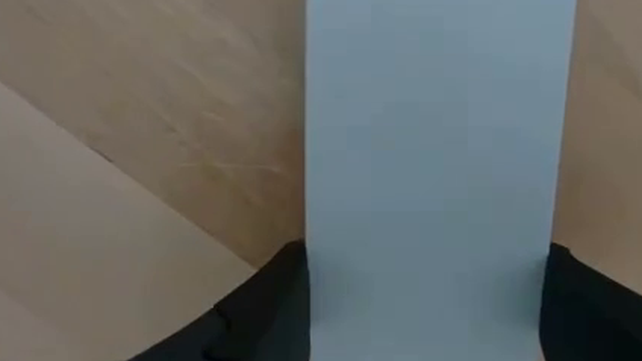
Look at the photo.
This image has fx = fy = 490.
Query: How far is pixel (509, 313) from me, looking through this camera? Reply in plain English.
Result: The camera sees pixel (509, 313) at a depth of 3.8 in.
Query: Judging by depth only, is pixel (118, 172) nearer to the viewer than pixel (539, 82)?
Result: No
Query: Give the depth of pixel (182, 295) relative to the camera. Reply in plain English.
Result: Along the camera's viewing axis, pixel (182, 295) is 5.1 in out.
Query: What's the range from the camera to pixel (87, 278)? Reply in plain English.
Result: In this image, the depth of pixel (87, 278) is roughly 5.2 in.
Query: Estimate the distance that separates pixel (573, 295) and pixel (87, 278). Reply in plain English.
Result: A string stretched from pixel (573, 295) to pixel (87, 278) would measure 4.5 in.
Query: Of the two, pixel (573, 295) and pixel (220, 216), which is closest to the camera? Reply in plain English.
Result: Pixel (573, 295) and pixel (220, 216) differ in depth, and the closer of them is pixel (573, 295).
